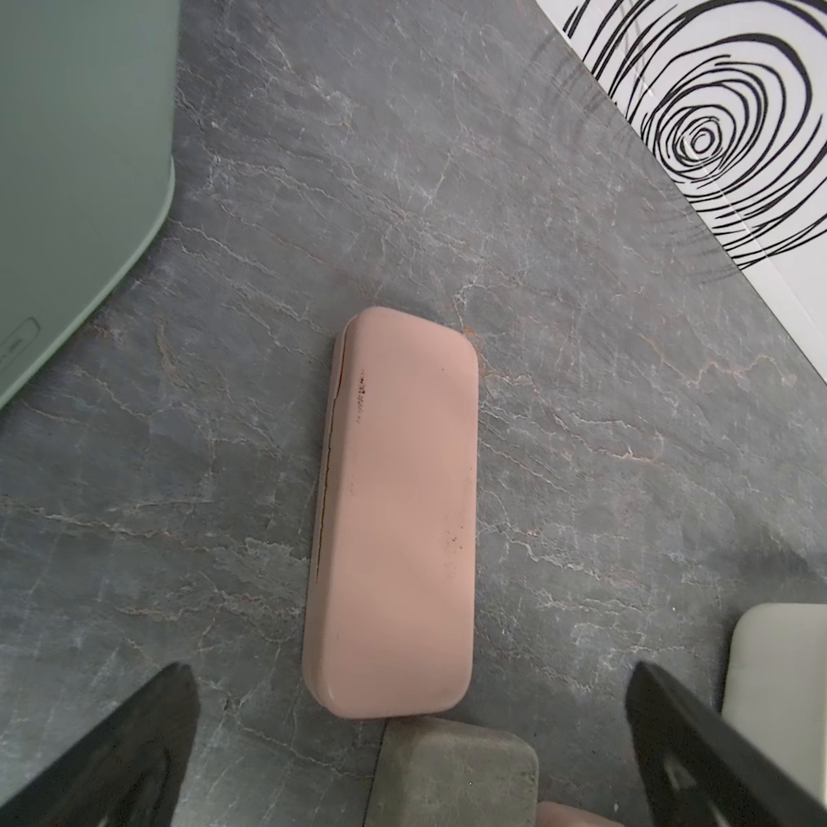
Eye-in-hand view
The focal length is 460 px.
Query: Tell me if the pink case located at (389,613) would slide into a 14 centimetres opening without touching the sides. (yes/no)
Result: yes
